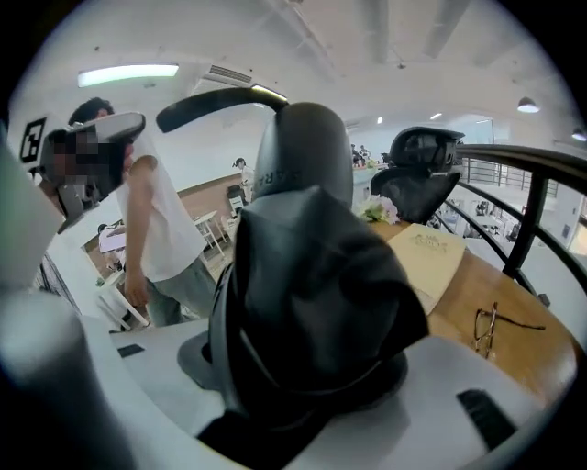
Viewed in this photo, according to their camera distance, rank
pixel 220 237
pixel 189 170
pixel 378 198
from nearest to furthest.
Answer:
pixel 378 198
pixel 189 170
pixel 220 237

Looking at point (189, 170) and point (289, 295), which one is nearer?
point (289, 295)

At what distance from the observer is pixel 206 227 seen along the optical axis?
213.5 cm

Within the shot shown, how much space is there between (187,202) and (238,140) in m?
2.12

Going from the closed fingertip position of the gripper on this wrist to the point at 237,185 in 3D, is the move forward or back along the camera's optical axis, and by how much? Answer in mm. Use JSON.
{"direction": "forward", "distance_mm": 3133}

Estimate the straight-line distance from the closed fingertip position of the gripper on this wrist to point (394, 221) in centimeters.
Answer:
56.5

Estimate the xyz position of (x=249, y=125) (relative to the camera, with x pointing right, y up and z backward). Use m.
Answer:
(-1.302, 3.179, -3.261)

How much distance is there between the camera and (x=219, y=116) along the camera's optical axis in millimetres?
2480

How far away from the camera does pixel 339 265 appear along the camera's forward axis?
0.245 feet

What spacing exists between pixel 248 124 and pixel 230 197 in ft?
7.52

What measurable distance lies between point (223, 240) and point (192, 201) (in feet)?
3.64

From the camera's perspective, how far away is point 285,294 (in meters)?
0.07

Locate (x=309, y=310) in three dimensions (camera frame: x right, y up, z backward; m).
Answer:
(0.008, -0.042, -0.071)

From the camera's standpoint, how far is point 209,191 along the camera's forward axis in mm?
2663

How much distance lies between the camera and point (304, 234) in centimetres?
7.4

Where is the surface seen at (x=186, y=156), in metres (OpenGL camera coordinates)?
(-2.123, 1.564, -2.103)

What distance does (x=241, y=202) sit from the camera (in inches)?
118.55

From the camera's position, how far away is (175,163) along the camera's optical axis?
1946 millimetres

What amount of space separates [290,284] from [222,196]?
3455 millimetres

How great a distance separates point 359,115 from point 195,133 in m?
3.94

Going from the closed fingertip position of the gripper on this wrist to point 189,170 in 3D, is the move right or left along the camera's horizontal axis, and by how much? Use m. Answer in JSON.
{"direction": "left", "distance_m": 2.067}

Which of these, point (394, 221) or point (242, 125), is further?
point (242, 125)

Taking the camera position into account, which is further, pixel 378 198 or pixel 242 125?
pixel 242 125

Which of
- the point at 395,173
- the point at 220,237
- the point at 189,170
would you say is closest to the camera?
the point at 395,173

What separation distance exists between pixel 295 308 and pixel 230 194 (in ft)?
11.49

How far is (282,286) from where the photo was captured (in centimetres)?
7.3

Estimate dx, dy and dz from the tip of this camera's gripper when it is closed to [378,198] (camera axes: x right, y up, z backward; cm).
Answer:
(36.6, 21.1, -42.2)
